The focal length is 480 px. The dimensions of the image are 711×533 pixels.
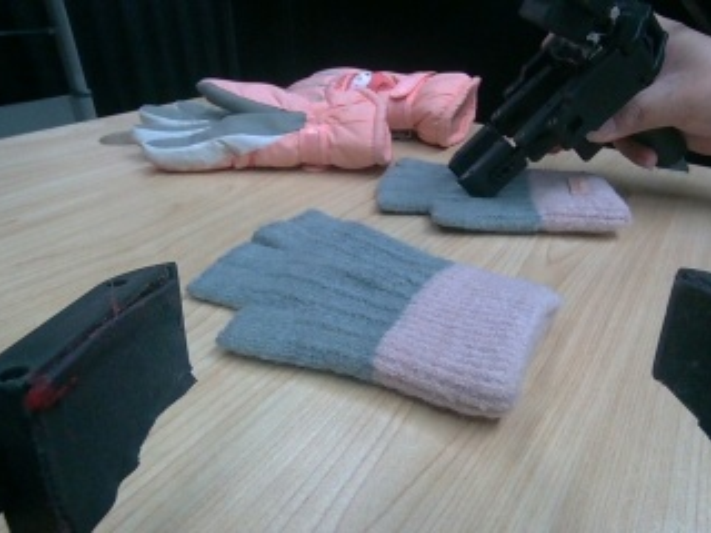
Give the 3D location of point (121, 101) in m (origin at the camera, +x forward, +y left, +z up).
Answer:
(1.869, 0.892, 0.631)

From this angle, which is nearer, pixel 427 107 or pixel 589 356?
pixel 589 356

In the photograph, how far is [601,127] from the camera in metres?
0.280

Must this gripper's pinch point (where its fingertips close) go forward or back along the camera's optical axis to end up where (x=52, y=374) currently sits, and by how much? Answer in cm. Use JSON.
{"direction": "back", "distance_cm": 5.1}

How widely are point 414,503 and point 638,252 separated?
8.24 inches

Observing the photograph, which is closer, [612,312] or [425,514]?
[425,514]

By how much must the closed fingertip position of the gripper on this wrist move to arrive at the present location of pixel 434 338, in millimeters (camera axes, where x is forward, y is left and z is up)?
(65, -15, -19)

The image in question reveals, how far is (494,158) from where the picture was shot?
0.978ft

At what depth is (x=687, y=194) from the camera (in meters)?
0.345

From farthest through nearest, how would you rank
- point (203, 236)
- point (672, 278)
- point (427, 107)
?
1. point (427, 107)
2. point (203, 236)
3. point (672, 278)

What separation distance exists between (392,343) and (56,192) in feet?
0.932

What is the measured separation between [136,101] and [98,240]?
1.890 meters

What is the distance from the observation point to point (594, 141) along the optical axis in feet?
0.943

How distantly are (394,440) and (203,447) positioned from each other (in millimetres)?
62

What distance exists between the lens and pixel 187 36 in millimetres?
1860

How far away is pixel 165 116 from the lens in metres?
0.413

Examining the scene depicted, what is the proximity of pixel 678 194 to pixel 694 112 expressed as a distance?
3.46 inches

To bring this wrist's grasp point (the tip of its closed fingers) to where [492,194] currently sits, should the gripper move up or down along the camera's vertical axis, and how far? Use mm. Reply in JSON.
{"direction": "up", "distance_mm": 54}

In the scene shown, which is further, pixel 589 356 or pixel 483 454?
pixel 589 356

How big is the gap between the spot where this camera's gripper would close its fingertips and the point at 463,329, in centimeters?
7.4

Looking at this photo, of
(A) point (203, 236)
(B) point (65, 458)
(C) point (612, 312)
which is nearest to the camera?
(B) point (65, 458)

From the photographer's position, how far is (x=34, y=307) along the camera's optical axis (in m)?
0.224

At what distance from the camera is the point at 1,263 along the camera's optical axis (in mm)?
258

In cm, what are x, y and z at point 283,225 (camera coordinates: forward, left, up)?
(26.9, 4.0, 2.3)

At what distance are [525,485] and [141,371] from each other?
0.391ft

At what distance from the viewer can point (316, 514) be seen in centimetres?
13.8

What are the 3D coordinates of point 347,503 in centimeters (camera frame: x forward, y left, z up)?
(14.0, 0.2, -6.9)
